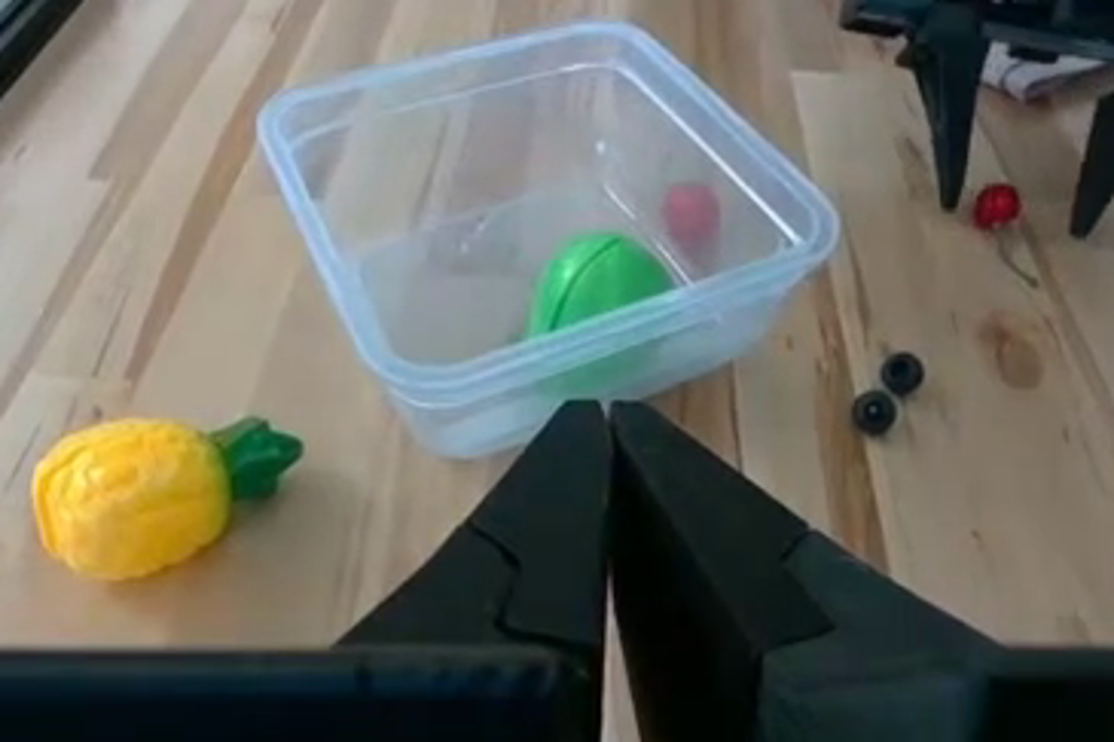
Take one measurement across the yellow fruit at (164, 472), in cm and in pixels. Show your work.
Physical size ≈ 4.3 cm
Endpoints: (164, 422), (164, 566)
Size in pixels = 566 - 422 = 144 px
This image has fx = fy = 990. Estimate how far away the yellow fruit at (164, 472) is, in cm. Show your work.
Distance = focal length × physical size / size in pixels = 990 × 4.3 / 144 = 29.6 cm
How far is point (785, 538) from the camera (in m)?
0.073
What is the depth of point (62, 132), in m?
0.485
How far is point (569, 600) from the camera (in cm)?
6.3
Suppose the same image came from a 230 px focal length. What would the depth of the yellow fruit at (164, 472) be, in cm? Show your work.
Distance = focal length × physical size / size in pixels = 230 × 4.3 / 144 = 6.9 cm
